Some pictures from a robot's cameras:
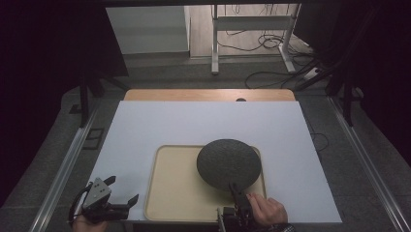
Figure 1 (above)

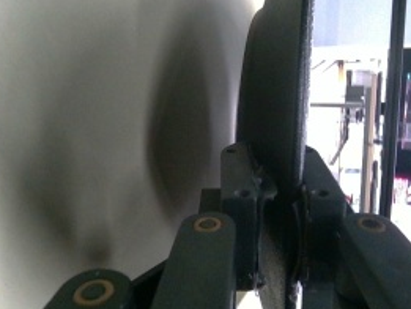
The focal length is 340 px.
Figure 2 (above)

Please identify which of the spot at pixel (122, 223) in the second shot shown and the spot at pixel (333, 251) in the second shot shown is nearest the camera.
The spot at pixel (333, 251) in the second shot shown.

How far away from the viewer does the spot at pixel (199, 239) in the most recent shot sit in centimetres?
6.7 centimeters.

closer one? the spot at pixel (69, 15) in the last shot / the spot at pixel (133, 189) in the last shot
The spot at pixel (69, 15) in the last shot.

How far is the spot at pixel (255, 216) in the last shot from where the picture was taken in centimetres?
7.8 centimeters.

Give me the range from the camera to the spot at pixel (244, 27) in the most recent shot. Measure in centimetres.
21.4 centimeters.

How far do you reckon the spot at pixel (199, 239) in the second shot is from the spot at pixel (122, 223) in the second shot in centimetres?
7.3 centimeters.

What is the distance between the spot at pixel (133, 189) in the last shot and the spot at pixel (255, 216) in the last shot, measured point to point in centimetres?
7.1 centimeters.

